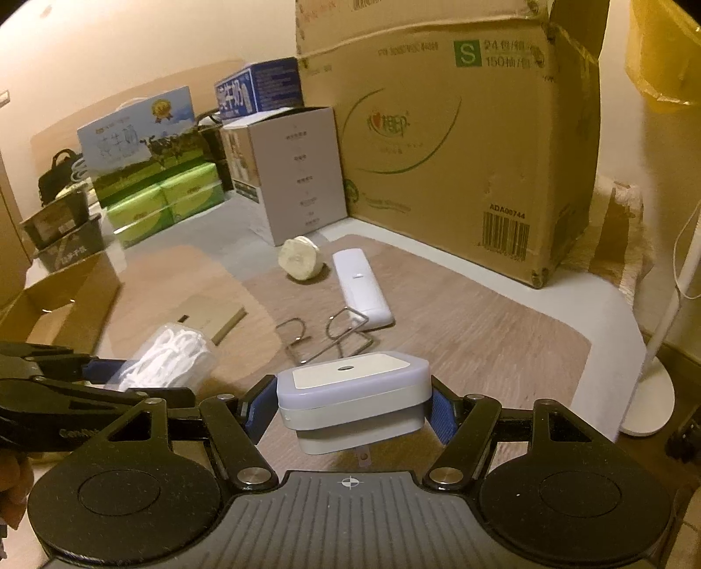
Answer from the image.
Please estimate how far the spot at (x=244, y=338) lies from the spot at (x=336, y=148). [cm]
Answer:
30.6 cm
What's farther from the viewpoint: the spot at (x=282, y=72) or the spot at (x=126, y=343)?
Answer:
the spot at (x=282, y=72)
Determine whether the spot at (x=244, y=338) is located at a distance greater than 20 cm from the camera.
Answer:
yep
